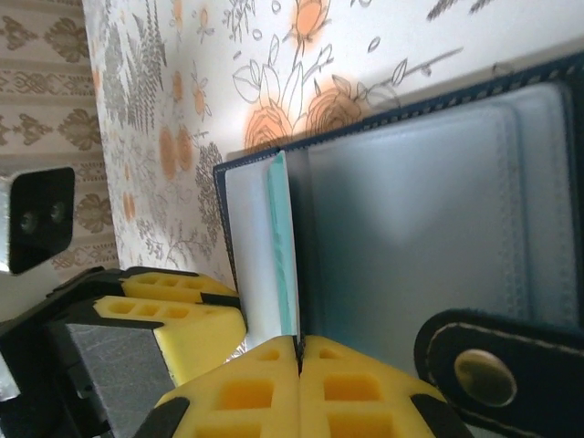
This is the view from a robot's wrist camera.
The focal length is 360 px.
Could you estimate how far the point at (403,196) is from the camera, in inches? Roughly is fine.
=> 4 in
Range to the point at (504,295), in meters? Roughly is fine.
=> 0.07 m
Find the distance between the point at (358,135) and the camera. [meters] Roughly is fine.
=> 0.10 m
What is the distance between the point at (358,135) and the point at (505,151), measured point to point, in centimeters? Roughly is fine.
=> 4 cm
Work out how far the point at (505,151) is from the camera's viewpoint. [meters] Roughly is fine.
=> 0.07 m
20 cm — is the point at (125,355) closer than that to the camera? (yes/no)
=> yes
